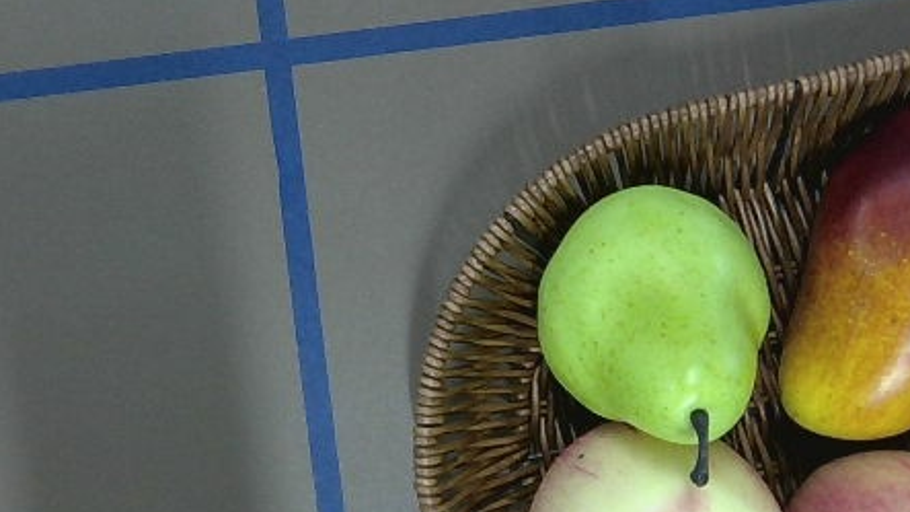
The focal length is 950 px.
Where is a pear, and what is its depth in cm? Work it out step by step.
Pixel: (654, 293)
Edge pixels: (559, 243), (755, 378)
Size in pixels = sqrt((755 - 559)^2 + (378 - 243)^2) = 238 px
Actual size: about 7.1 cm
Distance from the camera = focal length * actual size / size in pixels = 950 * 7.1 / 238 = 28.3 cm
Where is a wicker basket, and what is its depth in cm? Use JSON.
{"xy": [494, 416], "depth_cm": 34.1}
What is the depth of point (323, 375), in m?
0.356
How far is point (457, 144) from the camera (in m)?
0.353
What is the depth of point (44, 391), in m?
0.356
